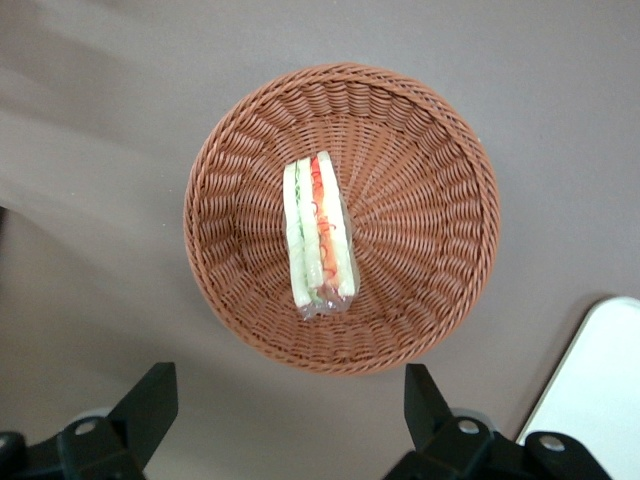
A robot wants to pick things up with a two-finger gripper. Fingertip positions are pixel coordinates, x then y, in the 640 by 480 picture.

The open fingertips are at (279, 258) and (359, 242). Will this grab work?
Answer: Yes

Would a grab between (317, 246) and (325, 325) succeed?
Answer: No

